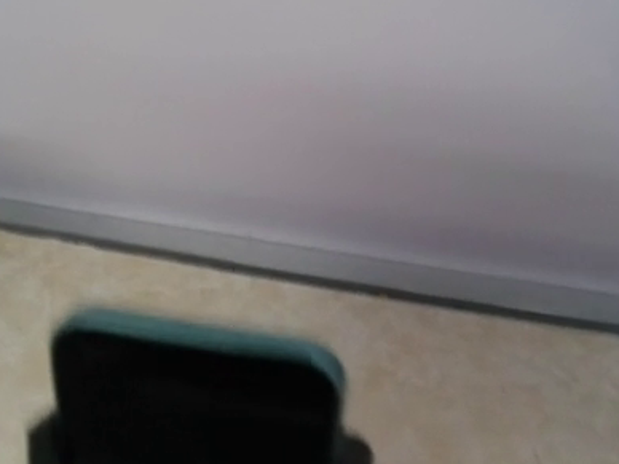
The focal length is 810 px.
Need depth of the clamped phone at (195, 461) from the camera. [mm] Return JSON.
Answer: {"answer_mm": 184}
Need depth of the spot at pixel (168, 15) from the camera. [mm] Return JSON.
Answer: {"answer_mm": 409}
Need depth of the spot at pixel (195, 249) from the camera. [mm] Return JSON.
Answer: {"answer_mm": 533}
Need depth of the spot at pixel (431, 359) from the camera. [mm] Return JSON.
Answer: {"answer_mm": 468}
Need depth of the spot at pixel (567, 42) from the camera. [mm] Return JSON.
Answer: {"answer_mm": 371}
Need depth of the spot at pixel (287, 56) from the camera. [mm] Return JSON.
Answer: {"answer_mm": 414}
